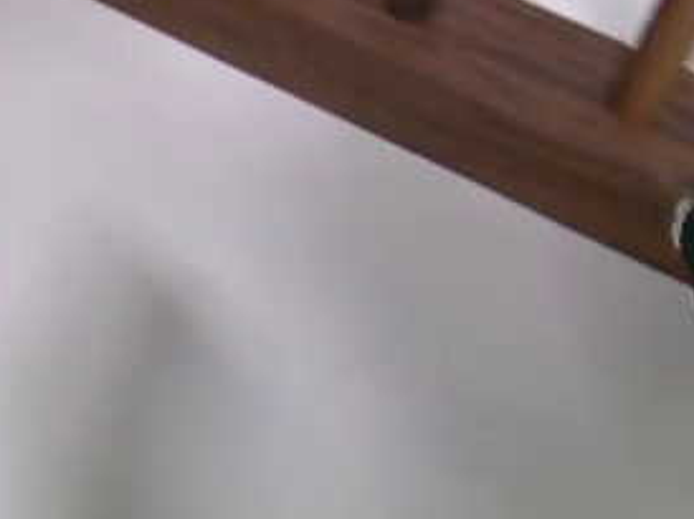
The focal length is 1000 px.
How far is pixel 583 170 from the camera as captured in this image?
15.0 cm

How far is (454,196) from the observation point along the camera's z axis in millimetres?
163

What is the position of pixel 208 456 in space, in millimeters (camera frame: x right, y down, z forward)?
(-19, 26, 135)

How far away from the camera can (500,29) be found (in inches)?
6.14

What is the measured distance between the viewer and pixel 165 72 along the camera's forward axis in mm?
170

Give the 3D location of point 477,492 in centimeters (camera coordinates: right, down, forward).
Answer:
(1.7, 3.0, 13.6)

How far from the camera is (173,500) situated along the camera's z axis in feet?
0.432

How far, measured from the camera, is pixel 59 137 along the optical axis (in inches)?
6.28

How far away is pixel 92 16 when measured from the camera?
0.573ft

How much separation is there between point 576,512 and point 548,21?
0.239 feet

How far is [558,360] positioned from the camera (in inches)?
5.83

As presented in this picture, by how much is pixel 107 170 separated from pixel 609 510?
88 mm

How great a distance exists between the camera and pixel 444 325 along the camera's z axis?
0.150 metres

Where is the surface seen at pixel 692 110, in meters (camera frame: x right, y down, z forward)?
(0.050, -0.022, 0.151)

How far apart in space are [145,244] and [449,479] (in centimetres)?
5.6

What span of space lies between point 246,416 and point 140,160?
4.7 centimetres

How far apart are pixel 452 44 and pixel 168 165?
4.9 centimetres

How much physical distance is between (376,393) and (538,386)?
2.3 cm
